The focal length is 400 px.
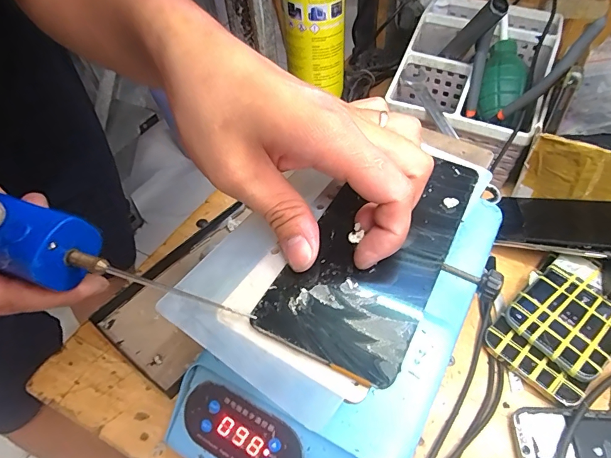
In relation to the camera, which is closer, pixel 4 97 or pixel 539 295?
pixel 539 295

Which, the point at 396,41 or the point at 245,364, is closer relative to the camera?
the point at 245,364

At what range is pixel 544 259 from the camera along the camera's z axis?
34.7 centimetres

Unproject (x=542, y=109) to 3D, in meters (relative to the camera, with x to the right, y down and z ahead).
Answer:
(0.223, -0.112, 0.356)

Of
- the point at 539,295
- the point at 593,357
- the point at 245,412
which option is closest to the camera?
the point at 245,412

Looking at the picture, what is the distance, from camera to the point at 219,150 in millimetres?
190

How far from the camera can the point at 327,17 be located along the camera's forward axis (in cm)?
39.2

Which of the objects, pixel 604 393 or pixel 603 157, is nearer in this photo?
pixel 604 393

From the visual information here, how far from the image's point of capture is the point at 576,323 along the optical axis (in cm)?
28.9

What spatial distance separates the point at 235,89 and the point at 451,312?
179mm

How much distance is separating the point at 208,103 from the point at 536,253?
12.49 inches

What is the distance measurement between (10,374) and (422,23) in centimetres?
66.6

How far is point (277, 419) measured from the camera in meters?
0.221

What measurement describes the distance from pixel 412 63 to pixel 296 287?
1.094ft

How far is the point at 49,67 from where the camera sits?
48.7 centimetres

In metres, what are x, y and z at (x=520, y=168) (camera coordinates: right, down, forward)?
(0.214, -0.060, 0.376)

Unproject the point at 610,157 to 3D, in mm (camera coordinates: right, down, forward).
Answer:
(257, -60, 312)

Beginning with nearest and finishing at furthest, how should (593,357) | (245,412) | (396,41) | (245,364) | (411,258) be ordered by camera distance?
(245,364) → (411,258) → (245,412) → (593,357) → (396,41)

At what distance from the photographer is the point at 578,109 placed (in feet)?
1.283

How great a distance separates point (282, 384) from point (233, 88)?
0.434ft

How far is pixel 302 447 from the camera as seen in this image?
215 mm

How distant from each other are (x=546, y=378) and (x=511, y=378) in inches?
0.95

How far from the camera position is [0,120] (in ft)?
1.370
